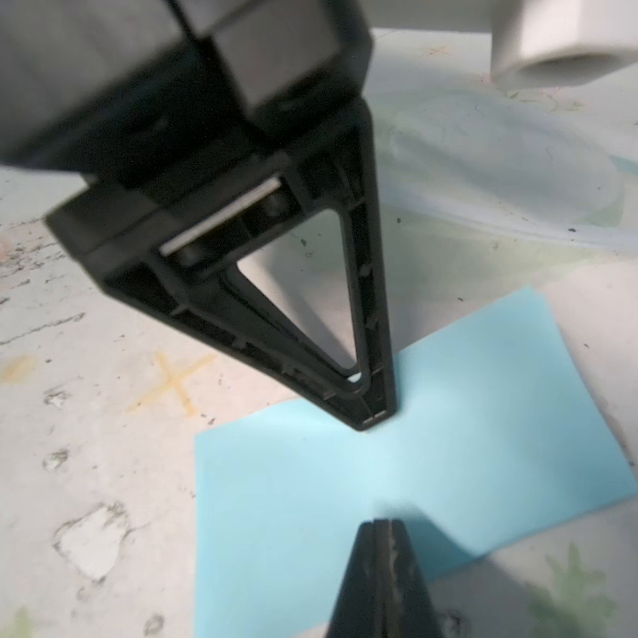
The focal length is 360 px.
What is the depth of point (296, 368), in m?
0.099
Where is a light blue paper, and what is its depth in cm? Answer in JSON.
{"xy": [493, 457], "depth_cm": 11.0}
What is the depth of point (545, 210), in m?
0.182
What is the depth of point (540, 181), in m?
0.196
